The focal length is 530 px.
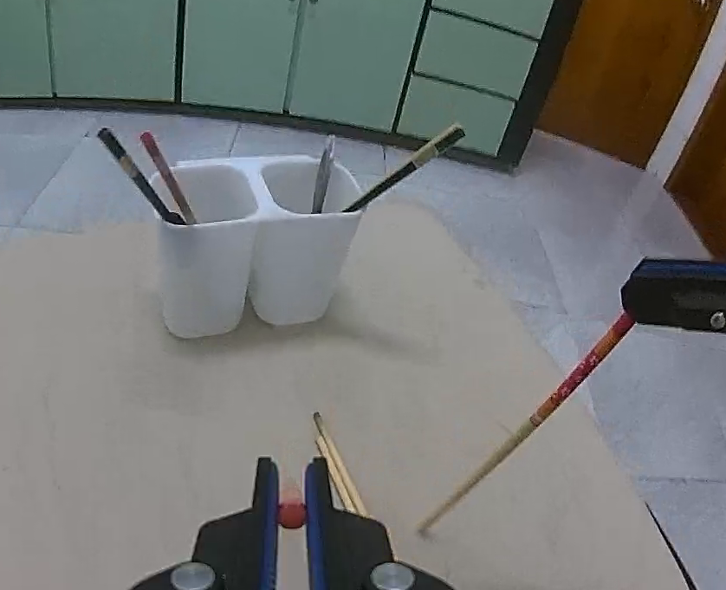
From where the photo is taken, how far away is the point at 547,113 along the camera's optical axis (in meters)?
2.257

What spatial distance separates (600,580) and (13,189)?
61.67 inches

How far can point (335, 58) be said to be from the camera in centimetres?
156.4

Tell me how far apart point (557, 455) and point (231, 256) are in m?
0.305

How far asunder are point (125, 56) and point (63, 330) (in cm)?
147.9

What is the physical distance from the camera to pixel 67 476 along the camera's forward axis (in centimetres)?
30.1

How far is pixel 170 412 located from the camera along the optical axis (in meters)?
0.357

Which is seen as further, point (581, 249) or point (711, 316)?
point (581, 249)

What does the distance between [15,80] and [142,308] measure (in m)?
1.686

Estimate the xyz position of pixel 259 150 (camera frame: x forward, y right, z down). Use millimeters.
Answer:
(1601, -312, -455)

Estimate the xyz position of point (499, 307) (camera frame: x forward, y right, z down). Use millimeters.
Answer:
(527, 138, 11)

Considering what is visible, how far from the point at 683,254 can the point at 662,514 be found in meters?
1.264

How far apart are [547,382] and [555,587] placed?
19.3cm

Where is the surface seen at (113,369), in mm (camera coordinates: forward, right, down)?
(369, -188, 55)

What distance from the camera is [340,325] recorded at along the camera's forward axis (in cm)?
45.7

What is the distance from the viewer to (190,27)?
1.455 meters

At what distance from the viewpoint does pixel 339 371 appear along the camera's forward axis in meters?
0.422

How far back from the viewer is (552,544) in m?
0.352

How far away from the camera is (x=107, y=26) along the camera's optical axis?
1.414m

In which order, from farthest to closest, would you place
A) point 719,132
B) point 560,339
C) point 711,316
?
point 719,132 > point 560,339 > point 711,316

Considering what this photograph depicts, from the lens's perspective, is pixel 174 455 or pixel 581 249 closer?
pixel 174 455

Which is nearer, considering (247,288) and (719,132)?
(247,288)

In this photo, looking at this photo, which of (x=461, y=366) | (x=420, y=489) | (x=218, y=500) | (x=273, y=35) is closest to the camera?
(x=218, y=500)
